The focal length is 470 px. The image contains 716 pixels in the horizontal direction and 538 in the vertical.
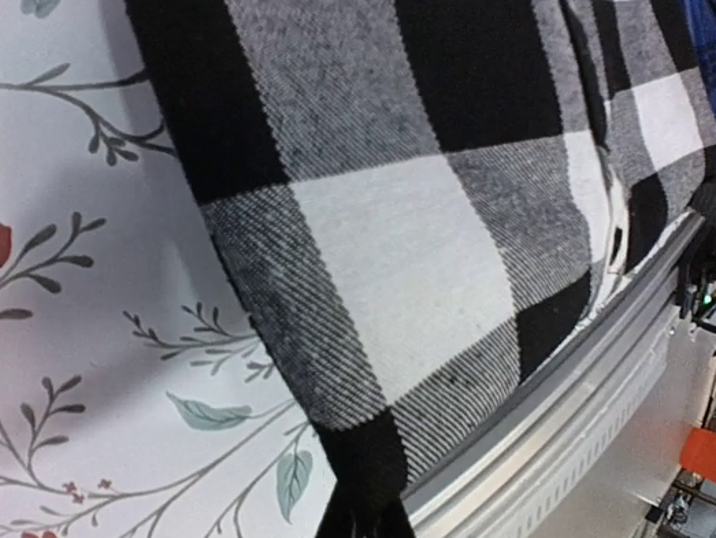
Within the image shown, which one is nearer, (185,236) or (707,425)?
(185,236)

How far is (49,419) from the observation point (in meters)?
0.105

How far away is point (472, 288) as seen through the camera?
94mm

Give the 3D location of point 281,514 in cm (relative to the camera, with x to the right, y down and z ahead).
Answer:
(-2.9, 9.2, 15.8)

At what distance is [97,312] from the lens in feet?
0.358

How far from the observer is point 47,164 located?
94 millimetres

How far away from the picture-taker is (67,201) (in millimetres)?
99

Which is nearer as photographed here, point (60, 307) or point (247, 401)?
point (60, 307)

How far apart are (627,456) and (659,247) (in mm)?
227

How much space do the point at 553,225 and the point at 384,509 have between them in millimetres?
78

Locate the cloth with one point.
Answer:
[381, 206]

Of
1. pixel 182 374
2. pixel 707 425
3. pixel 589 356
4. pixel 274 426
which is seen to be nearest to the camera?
pixel 182 374

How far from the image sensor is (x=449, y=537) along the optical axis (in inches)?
8.96

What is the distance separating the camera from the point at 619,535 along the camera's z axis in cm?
50.2

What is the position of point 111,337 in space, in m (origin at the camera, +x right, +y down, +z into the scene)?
(-0.066, 0.019, 0.112)

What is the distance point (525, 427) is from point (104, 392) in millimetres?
217

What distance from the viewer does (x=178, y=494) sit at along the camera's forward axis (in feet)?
0.435

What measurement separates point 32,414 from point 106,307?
0.126 ft
